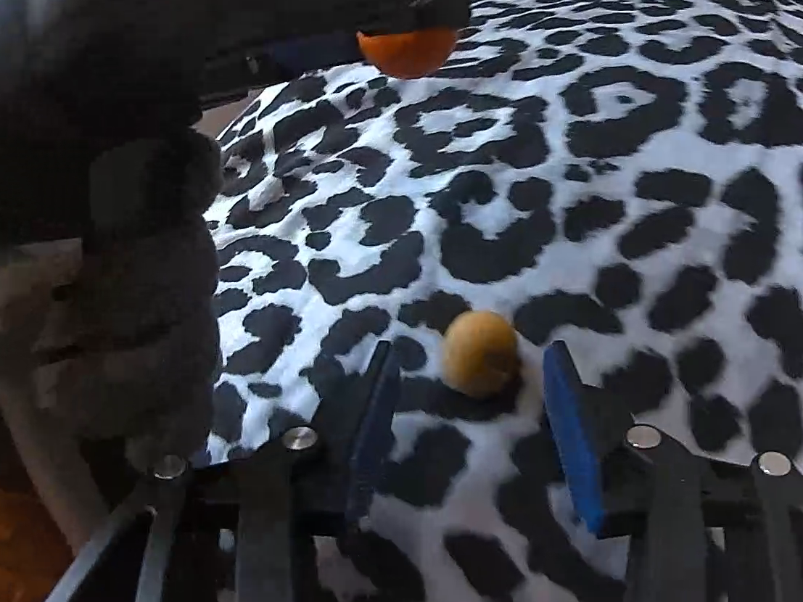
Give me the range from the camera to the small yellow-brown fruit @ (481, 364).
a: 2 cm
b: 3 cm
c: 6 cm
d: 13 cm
d

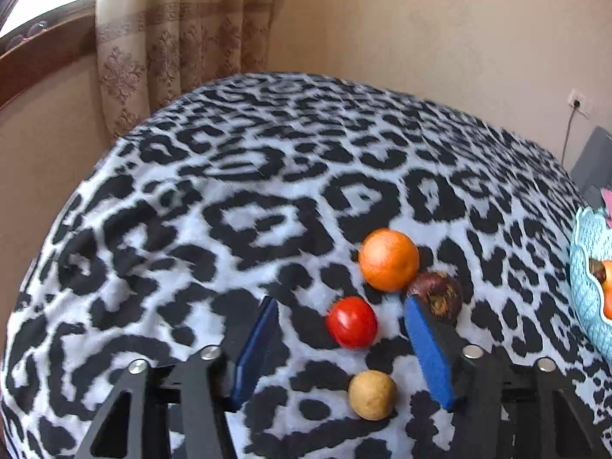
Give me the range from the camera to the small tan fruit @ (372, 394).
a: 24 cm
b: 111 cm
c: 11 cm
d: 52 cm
c

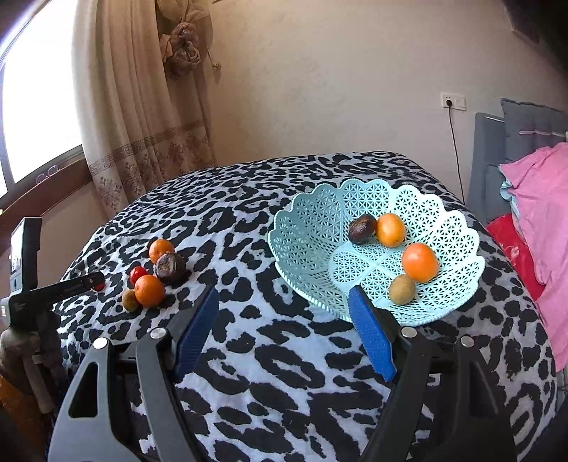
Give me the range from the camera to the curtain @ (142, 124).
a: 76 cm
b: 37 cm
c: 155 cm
a

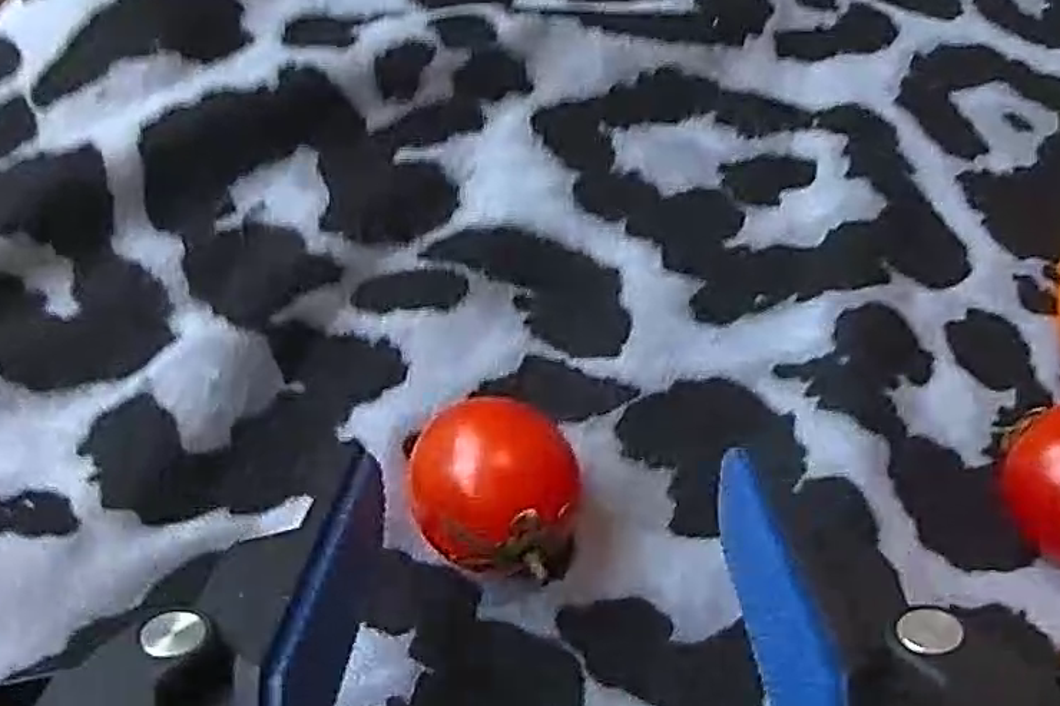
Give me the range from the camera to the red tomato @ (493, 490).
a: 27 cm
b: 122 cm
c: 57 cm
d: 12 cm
d

